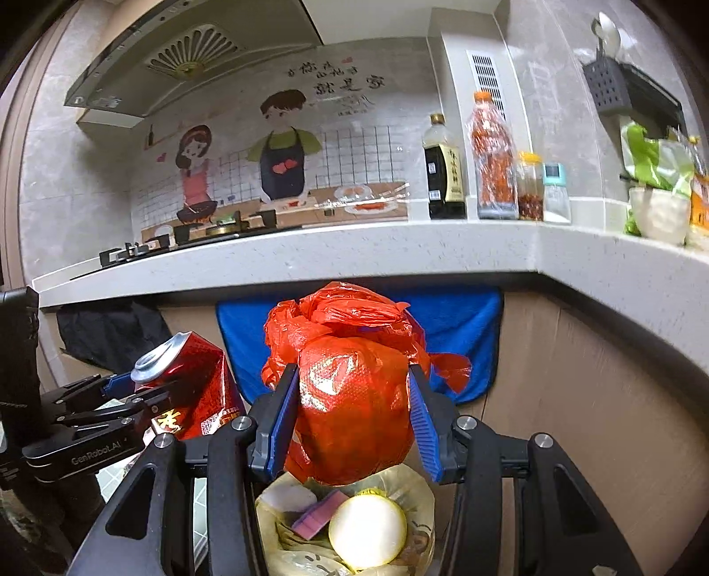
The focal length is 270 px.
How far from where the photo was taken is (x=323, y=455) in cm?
9.8

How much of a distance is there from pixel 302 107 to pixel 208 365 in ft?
2.92

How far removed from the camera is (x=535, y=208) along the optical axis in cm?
44.8

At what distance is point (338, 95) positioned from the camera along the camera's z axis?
2.312 feet

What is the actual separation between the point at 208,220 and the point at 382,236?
0.89 m

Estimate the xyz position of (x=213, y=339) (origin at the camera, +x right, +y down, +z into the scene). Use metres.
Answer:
(-0.204, 0.058, 0.359)

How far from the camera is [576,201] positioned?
366mm

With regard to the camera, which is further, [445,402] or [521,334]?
[521,334]

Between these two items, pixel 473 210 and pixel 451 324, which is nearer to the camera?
pixel 451 324

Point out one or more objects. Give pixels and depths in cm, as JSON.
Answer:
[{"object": "open yellow trash bag", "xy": [416, 487], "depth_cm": 29.5}, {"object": "crumpled red plastic bag", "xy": [349, 398], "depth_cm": 10.0}]

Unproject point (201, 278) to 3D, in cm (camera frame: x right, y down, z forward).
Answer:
(-19.1, -2.7, 30.5)

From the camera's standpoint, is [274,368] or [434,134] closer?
[274,368]

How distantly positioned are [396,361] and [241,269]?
23.7 centimetres

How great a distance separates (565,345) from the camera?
0.21 meters

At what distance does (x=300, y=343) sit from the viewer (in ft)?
0.42

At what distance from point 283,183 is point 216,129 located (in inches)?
15.15

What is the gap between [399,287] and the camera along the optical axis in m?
0.29

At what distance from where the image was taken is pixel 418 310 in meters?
0.30
